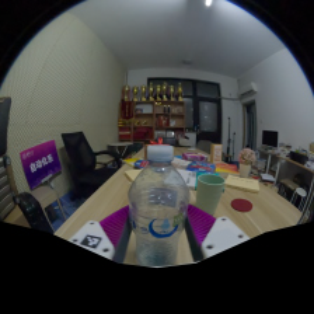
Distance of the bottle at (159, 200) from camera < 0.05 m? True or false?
false
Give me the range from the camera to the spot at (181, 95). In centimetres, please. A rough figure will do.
It's about 315 cm away.
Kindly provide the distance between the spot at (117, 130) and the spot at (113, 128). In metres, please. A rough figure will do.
0.31 m
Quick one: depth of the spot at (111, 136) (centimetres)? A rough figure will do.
It's roughly 294 cm from the lens.
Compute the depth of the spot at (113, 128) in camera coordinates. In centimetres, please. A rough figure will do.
297 cm or so.
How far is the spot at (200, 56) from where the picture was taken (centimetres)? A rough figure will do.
Close to 219 cm.
